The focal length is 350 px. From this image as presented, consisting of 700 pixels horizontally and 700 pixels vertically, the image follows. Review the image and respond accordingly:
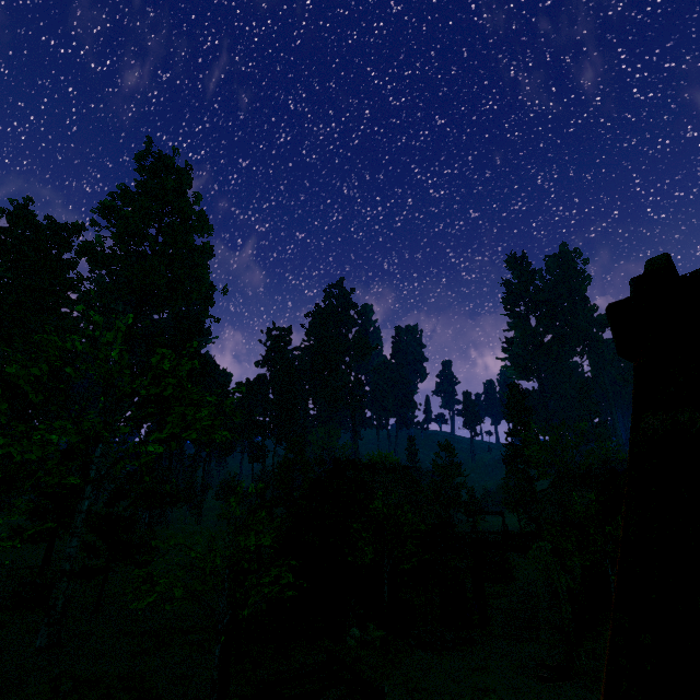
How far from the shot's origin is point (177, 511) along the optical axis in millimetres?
66875

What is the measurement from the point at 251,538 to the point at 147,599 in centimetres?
246

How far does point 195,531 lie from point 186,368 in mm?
33373

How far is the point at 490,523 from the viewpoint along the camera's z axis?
65.6 meters

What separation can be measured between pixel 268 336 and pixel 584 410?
235 feet

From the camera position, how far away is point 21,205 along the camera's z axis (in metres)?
44.5

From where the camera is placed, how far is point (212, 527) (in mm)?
49000

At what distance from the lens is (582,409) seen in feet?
255

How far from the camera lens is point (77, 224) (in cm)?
4778

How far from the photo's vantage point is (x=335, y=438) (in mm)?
72875

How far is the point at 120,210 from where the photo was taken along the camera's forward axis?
153 feet

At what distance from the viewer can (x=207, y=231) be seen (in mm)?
56250

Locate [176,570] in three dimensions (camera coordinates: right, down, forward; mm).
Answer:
(-13319, 16933, 26891)

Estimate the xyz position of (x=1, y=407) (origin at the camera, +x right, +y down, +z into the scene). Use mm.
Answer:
(-14385, 2371, 14453)

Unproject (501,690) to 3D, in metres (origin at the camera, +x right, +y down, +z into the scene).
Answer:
(4.78, 10.75, 11.05)
